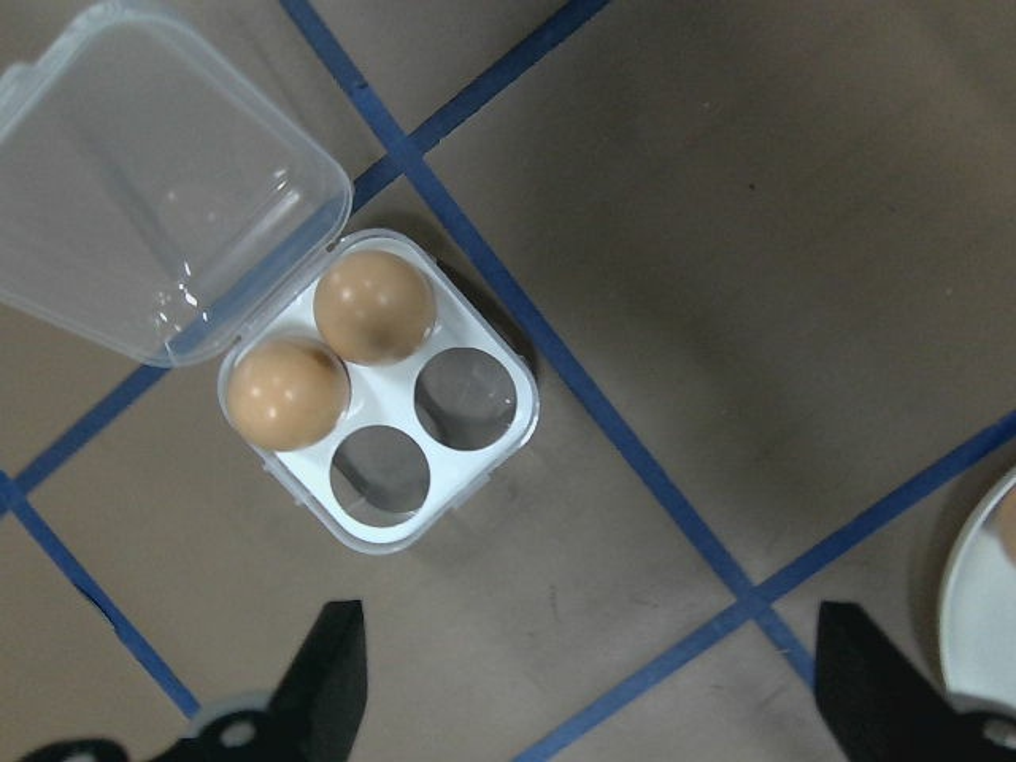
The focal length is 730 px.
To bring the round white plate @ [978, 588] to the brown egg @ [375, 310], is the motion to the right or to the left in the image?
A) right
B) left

B) left

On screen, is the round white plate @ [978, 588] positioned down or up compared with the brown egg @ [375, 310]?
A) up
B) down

B) down

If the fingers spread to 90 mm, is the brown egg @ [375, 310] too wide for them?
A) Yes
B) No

B) No

